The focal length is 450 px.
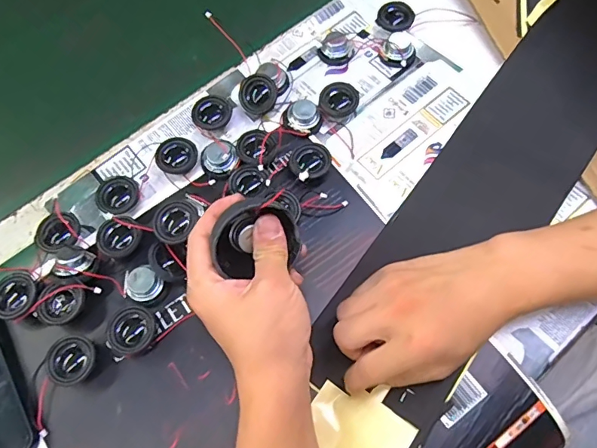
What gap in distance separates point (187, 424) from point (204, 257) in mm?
128

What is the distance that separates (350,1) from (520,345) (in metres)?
0.371

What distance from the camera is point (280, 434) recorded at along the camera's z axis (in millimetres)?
270

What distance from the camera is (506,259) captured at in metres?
0.311

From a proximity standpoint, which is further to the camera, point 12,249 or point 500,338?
point 12,249

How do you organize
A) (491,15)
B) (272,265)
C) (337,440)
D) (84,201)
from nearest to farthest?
(272,265), (337,440), (84,201), (491,15)

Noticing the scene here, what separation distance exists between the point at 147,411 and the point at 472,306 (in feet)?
0.799

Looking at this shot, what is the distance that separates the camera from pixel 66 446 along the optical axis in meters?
0.328

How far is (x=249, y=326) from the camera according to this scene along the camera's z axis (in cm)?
27.5

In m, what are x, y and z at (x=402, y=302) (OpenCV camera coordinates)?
(0.068, 0.051, 0.298)

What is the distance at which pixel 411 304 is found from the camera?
0.972 ft

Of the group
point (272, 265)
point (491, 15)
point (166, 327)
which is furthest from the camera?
point (491, 15)

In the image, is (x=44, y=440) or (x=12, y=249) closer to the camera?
(x=44, y=440)

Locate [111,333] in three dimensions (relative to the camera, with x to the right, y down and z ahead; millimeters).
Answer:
(-140, 82, 339)

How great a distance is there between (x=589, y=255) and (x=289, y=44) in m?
0.329

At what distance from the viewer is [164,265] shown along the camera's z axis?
356mm

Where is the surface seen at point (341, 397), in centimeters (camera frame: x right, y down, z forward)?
(3.2, 12.7, 33.1)

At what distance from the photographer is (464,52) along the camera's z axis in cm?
44.7

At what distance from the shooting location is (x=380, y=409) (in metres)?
0.327

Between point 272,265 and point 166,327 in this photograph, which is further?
point 166,327

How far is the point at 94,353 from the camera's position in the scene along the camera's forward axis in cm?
34.2

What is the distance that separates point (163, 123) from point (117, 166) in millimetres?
59

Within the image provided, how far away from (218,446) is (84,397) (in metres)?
0.109
